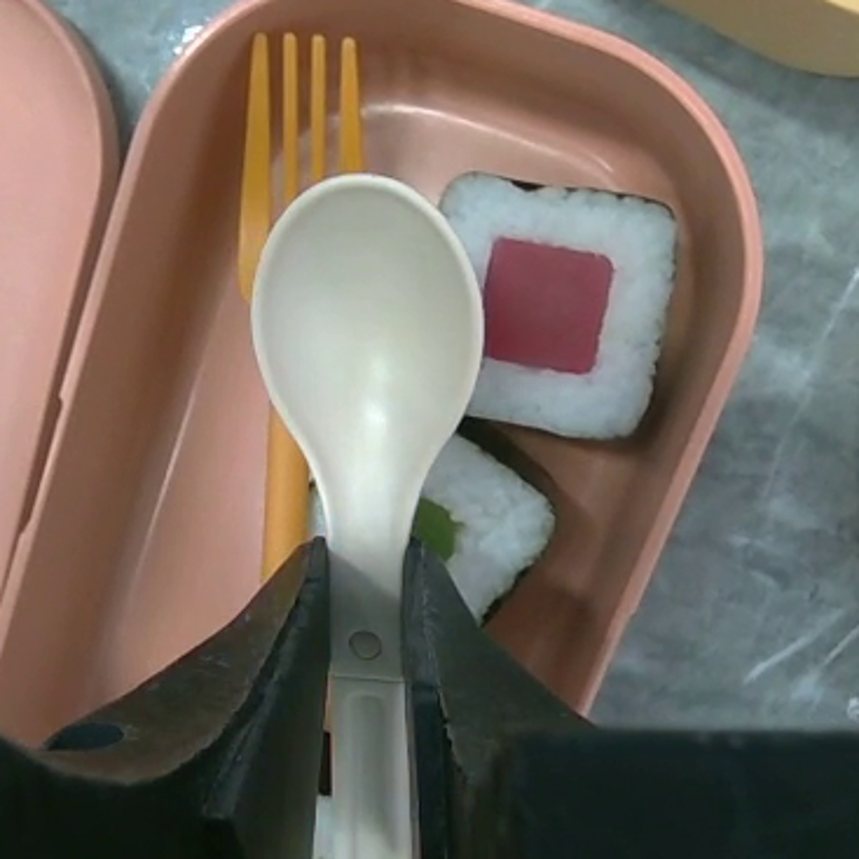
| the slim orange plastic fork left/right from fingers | 15mm left |
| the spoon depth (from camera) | 136mm |
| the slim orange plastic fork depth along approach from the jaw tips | 14mm |
